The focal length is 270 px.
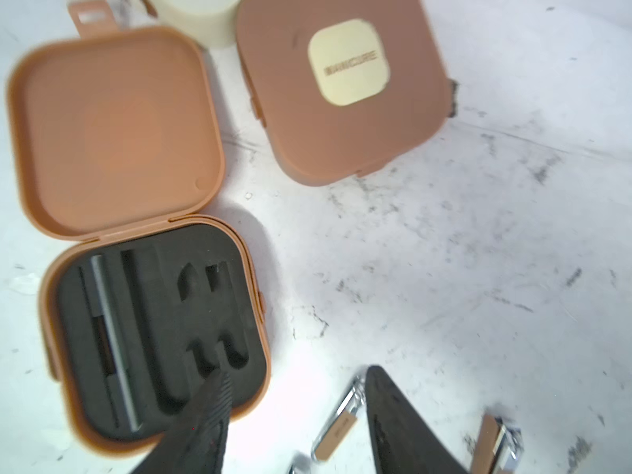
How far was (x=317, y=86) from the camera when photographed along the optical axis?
0.470 feet

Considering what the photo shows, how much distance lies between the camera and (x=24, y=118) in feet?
0.436

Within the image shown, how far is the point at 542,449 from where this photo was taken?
0.669 ft

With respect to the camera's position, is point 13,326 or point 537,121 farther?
point 537,121

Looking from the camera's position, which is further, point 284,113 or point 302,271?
point 302,271

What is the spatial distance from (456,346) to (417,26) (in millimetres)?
188

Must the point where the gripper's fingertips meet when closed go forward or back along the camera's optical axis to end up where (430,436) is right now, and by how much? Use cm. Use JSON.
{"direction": "back", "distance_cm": 2.9}

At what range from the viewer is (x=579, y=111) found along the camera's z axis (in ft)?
0.684

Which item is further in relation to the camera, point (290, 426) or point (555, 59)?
point (555, 59)

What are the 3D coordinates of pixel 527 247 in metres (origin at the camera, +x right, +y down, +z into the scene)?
(0.148, 0.007, 0.201)

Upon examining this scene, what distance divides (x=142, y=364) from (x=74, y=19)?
0.614ft

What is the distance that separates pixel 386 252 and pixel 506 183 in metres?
0.100

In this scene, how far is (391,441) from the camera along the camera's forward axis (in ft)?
0.247

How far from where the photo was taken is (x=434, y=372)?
188 mm

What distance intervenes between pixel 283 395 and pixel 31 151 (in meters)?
0.194

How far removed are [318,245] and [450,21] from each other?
0.561 ft

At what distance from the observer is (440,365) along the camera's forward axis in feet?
0.619

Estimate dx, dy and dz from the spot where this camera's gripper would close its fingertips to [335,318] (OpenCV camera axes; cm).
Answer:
(1.9, 0.0, 7.8)

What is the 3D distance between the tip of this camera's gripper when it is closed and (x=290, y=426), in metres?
0.096

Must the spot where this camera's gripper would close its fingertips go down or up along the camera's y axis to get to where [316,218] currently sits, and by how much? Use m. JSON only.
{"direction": "up", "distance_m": 0.060}

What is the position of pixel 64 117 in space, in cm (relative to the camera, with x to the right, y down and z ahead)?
(-14.2, -6.3, 13.7)

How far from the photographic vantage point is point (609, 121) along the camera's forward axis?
8.39 inches

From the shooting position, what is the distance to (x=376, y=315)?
179 mm

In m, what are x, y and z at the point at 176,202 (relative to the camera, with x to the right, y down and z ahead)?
(-0.078, -0.018, 0.143)

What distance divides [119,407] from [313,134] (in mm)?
173
